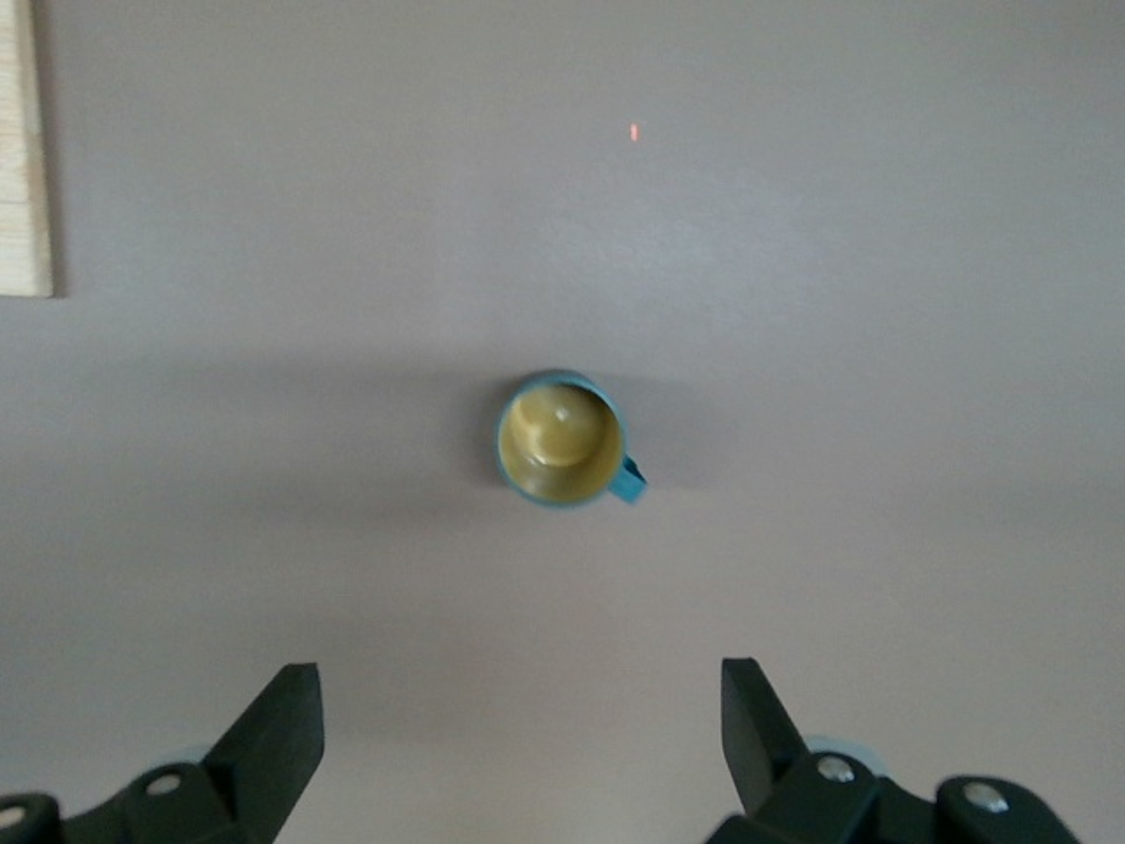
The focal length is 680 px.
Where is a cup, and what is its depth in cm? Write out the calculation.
Position in the image: (559, 429)
Edges: (565, 372), (573, 506)
Apparent span = √((573 − 565)² + (506 − 372)²) = 134 px
Physical span ≈ 9.4 cm
Depth = focal length × physical span ÷ apparent span = 680 × 9.4 ÷ 134 = 47.7 cm
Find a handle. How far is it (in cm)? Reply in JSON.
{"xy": [626, 484], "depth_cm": 50.0}
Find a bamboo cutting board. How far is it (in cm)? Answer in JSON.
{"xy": [25, 236], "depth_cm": 47.0}
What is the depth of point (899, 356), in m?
0.51
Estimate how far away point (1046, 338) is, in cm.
50.5
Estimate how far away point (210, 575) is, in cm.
52.7
